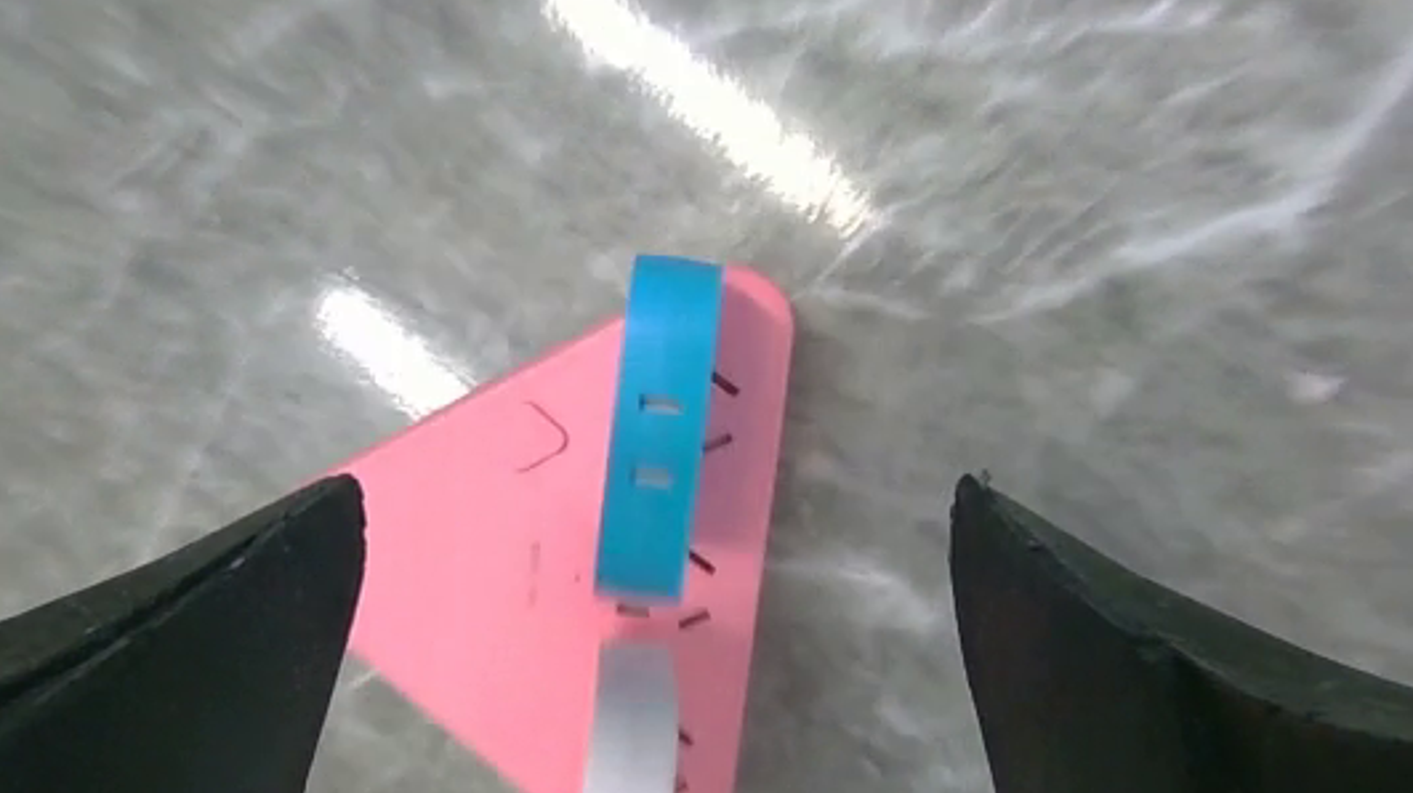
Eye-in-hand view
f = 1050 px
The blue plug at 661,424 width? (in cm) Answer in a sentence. The real-world width of the blue plug at 661,424 is close to 1.6cm.
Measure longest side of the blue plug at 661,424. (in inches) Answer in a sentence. Tip to tip, the blue plug at 661,424 measures about 2.4in.
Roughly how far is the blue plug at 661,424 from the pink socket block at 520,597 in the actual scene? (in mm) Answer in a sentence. The straight-line distance between the blue plug at 661,424 and the pink socket block at 520,597 is 81mm.
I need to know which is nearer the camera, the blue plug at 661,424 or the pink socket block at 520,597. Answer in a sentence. Comparing the blue plug at 661,424 and the pink socket block at 520,597, the smaller distance from the camera belongs to the blue plug.
